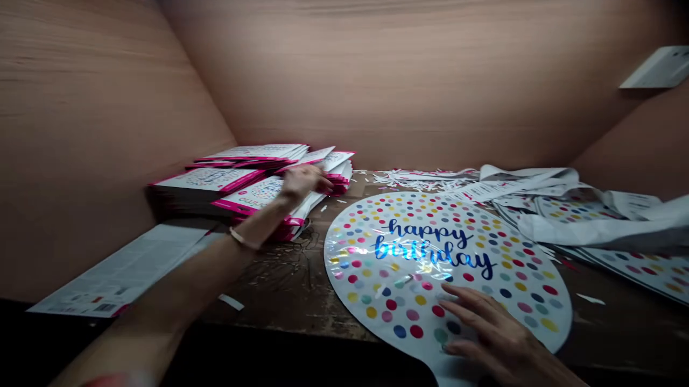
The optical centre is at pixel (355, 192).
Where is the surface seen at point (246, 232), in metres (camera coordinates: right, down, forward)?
(-0.143, 0.070, 0.223)

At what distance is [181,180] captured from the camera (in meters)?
0.382

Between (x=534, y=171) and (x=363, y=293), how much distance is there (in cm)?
72.8

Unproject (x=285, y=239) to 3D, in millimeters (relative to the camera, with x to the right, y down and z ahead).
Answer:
(-154, 138, 377)

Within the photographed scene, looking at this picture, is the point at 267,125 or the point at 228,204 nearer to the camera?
the point at 228,204

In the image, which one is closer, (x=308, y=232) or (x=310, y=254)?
(x=310, y=254)

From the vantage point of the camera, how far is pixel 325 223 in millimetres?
420

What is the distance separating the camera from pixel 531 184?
1.727 ft

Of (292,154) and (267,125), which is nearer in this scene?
(292,154)

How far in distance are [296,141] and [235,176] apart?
1.014 ft

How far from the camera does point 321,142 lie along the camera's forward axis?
2.055ft

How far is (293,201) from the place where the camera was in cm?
25.8

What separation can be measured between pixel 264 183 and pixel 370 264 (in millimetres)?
347

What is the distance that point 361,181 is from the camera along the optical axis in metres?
0.604

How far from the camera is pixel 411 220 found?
1.398 ft

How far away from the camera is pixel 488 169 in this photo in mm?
581

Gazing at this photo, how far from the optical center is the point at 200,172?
16.74 inches

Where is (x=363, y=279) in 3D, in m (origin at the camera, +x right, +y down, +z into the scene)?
(0.014, 0.202, 0.297)

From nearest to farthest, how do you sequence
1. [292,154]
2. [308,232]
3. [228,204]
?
[228,204]
[308,232]
[292,154]

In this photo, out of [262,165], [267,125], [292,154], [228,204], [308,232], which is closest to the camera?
[228,204]

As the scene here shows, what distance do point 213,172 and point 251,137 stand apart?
1.015ft

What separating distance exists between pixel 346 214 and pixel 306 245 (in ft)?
0.458

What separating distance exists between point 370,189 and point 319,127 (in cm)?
34.8
